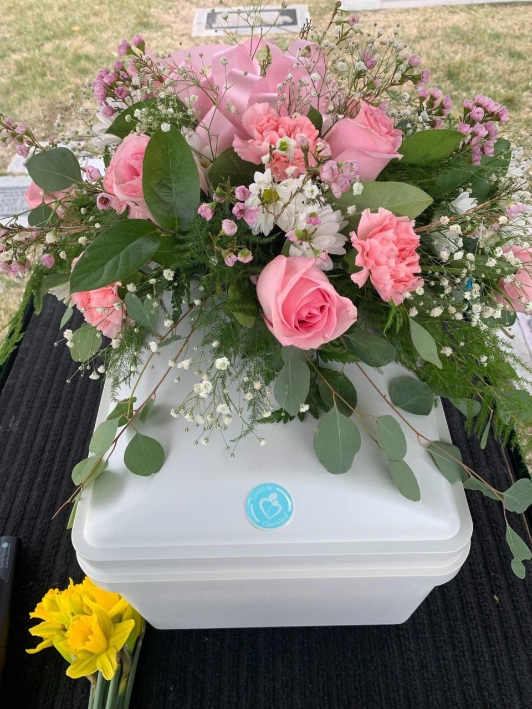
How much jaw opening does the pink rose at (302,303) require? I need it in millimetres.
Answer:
68 millimetres
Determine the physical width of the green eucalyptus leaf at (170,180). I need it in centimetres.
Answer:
My estimate is 4 centimetres.
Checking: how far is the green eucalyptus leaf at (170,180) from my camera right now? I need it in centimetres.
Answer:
Roughly 54 centimetres.
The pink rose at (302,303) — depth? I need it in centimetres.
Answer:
I'd estimate 51 centimetres.
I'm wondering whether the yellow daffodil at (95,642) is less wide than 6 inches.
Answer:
Yes
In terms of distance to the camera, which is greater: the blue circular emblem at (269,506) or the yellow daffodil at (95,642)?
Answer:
the yellow daffodil
